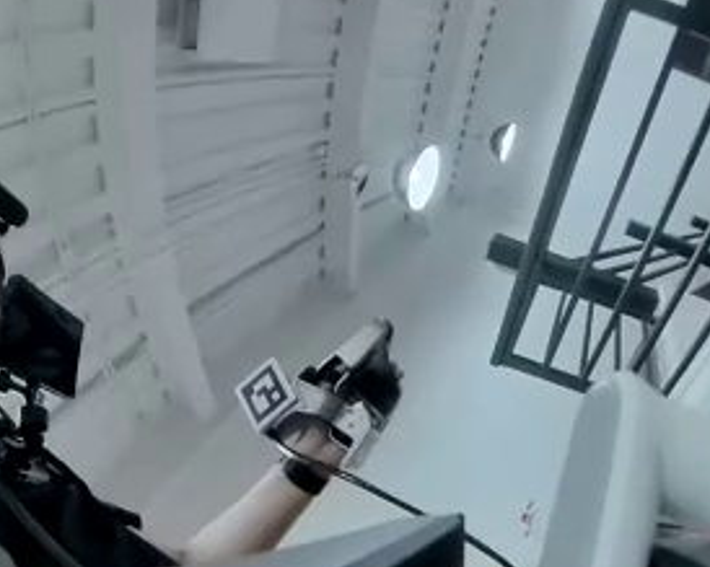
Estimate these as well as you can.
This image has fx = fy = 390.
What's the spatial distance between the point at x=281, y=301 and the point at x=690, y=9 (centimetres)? That's roughly 356.9 centimetres.
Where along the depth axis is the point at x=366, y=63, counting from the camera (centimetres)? Roughly 300.4 centimetres.
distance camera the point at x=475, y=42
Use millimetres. Approximately 5224 millimetres.
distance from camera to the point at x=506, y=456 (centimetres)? Estimated at 254.4 centimetres.
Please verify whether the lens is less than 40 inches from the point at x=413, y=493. no
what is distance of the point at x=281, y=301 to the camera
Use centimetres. Approximately 379.4 centimetres.
